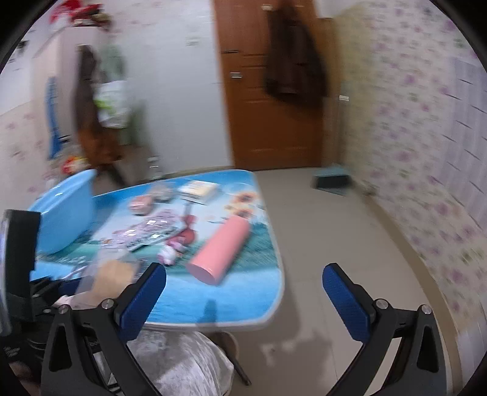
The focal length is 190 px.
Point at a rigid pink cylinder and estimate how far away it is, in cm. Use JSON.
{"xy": [212, 261], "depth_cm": 18.1}
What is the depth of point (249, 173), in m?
0.426
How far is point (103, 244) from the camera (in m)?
0.248
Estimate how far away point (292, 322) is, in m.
0.613
